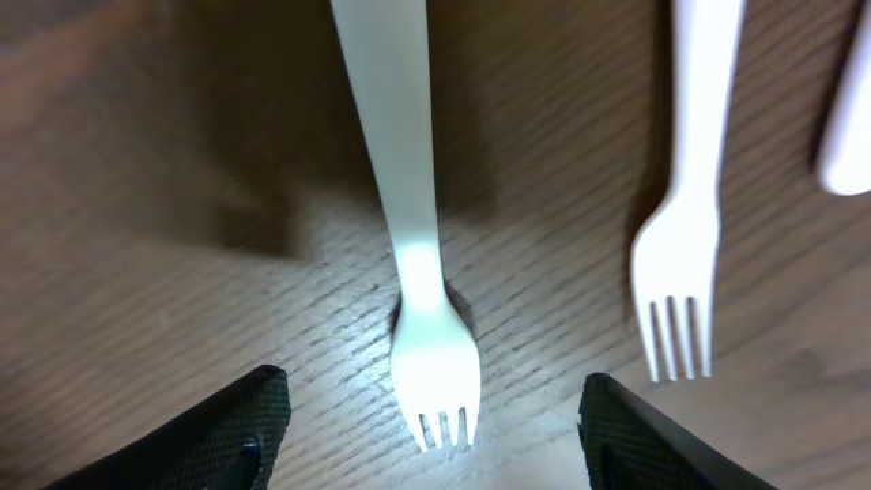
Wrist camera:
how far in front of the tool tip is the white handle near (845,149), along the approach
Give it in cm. Around 5.4 cm forward.
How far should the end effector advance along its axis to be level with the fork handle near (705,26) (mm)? Around 50 mm forward.
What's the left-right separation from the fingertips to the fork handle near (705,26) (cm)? About 6.8 cm to the right.
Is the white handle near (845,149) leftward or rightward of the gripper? Should be right.
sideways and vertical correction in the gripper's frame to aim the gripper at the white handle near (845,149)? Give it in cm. The gripper should go 11.8 cm to the right and 4.4 cm up.
